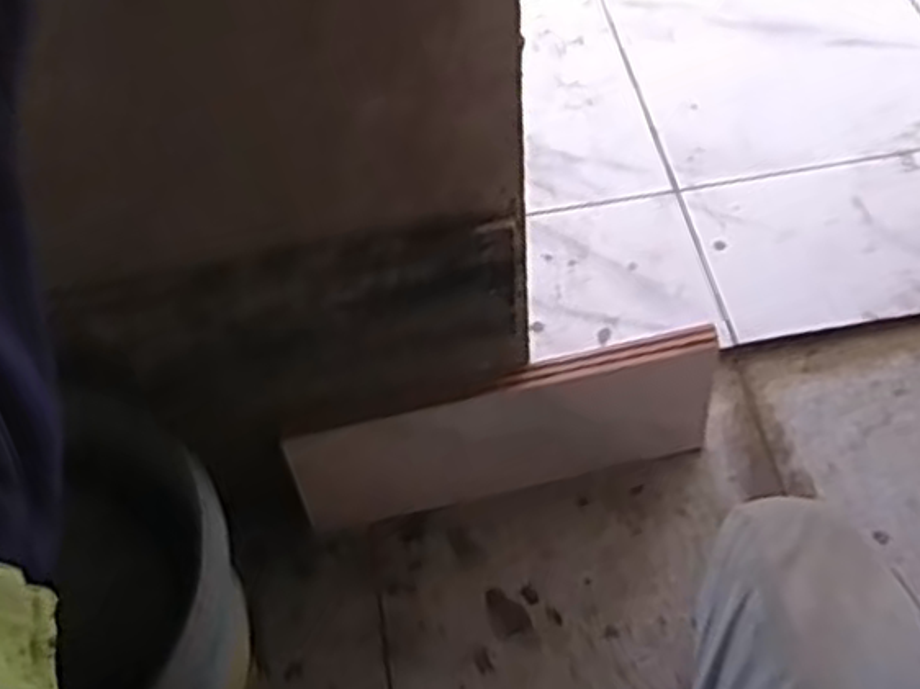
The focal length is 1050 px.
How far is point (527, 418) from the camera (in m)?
0.96
